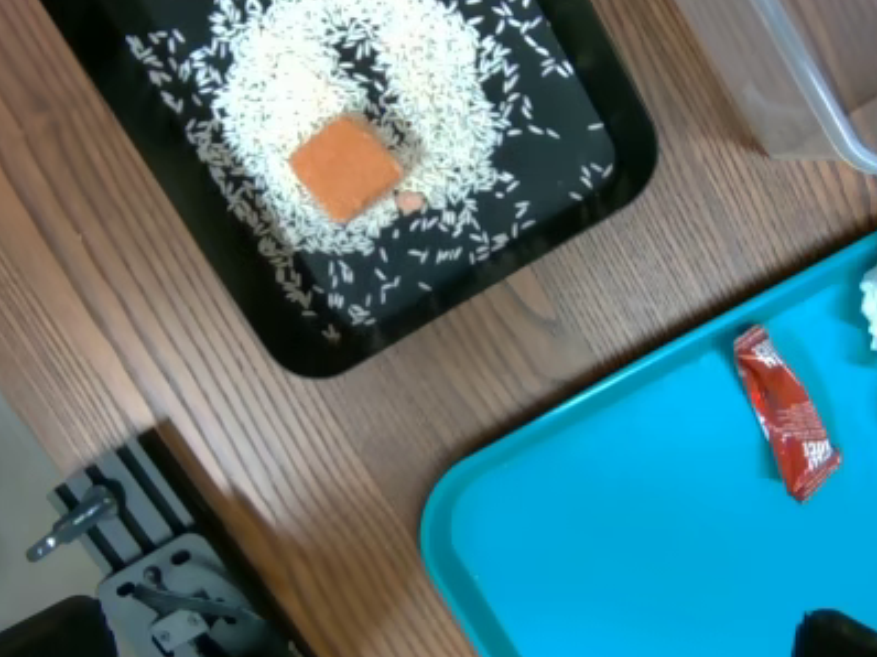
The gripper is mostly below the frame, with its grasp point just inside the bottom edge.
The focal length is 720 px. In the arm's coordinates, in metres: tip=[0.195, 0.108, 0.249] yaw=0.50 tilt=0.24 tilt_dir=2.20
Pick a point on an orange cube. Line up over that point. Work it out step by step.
Orange cube: at (347, 168)
Spot straight below the gripper: (470, 339)
Offset right in the picture ≈ -0.052 m
Offset up in the picture ≈ 0.078 m
Picture right, in the arm's axes = (cos(yaw), sin(yaw)) = (cos(0.50), sin(0.50)) = (0.878, 0.479)
Picture up, in the arm's axes = (-sin(yaw), cos(yaw)) = (-0.479, 0.878)
Move = offset right × picture right + offset up × picture up = -0.052 × (0.878, 0.479) + 0.078 × (-0.479, 0.878) = (-0.083, 0.044) m
New position = tip + move = (0.195, 0.108) + (-0.083, 0.044) = (0.112, 0.152) m
Length of the move = √((-0.083)² + 0.044²) = 0.094 m
Lined up before moving (within 0.02 m)? 0.094 ≥ 0.02, so no
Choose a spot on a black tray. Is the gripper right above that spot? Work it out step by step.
Black tray: at (620, 151)
Spot straight below the gripper: (470, 339)
Offset right in the picture ≈ 0.067 m
Offset up in the picture ≈ 0.088 m
Picture right, in the arm's axes = (cos(yaw), sin(yaw)) = (cos(0.50), sin(0.50)) = (0.878, 0.479)
Picture up, in the arm's axes = (-sin(yaw), cos(yaw)) = (-0.479, 0.878)
Move = offset right × picture right + offset up × picture up = 0.067 × (0.878, 0.479) + 0.088 × (-0.479, 0.878) = (0.017, 0.109) m
New position = tip + move = (0.195, 0.108) + (0.017, 0.109) = (0.212, 0.217) m
Length of the move = √(0.017² + 0.109²) = 0.110 m
Lined up (within 0.02 m)? 0.110 ≥ 0.02, so no
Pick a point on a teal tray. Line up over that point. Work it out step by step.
Teal tray: at (631, 558)
Spot straight below the gripper: (470, 339)
Offset right in the picture ≈ 0.084 m
Offset up in the picture ≈ -0.112 m
Picture right, in the arm's axes = (cos(yaw), sin(yaw)) = (cos(0.50), sin(0.50)) = (0.878, 0.479)
Picture up, in the arm's axes = (-sin(yaw), cos(yaw)) = (-0.479, 0.878)
Move = offset right × picture right + offset up × picture up = 0.084 × (0.878, 0.479) + (-0.112) × (-0.479, 0.878) = (0.127, -0.058) m
New position = tip + move = (0.195, 0.108) + (0.127, -0.058) = (0.322, 0.050) m
Length of the move = √(0.127² + (-0.058)²) = 0.140 m
Lined up before moving (within 0.02 m)? 0.140 ≥ 0.02, so no
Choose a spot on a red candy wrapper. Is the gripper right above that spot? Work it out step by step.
Red candy wrapper: at (807, 457)
Spot straight below the gripper: (470, 339)
Offset right in the picture ≈ 0.158 m
Offset up in the picture ≈ -0.050 m
Picture right, in the arm's axes = (cos(yaw), sin(yaw)) = (cos(0.50), sin(0.50)) = (0.878, 0.479)
Picture up, in the arm's axes = (-sin(yaw), cos(yaw)) = (-0.479, 0.878)
Move = offset right × picture right + offset up × picture up = 0.158 × (0.878, 0.479) + (-0.050) × (-0.479, 0.878) = (0.163, 0.032) m
New position = tip + move = (0.195, 0.108) + (0.163, 0.032) = (0.358, 0.140) m
Length of the move = √(0.163² + 0.032²) = 0.166 m
Lined up (within 0.02 m)? 0.166 ≥ 0.02, so no
